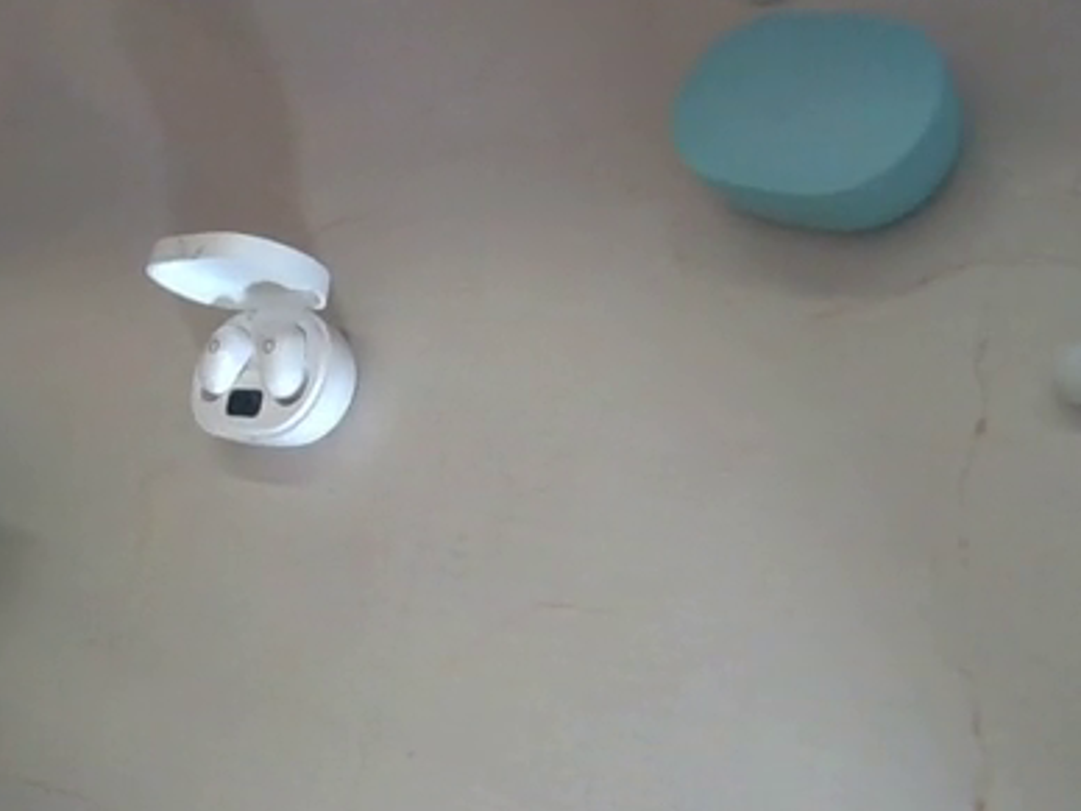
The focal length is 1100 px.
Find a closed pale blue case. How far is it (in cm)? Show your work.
Location: (820, 118)
Opposite edges: (672, 122), (962, 122)
Size in pixels = 962 - 672 = 290 px
Real size: about 5.9 cm
Depth = focal length * real size / size in pixels = 1100 * 5.9 / 290 = 22.4 cm
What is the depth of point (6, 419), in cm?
44.7
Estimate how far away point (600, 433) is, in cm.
26.7
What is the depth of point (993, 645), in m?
0.201
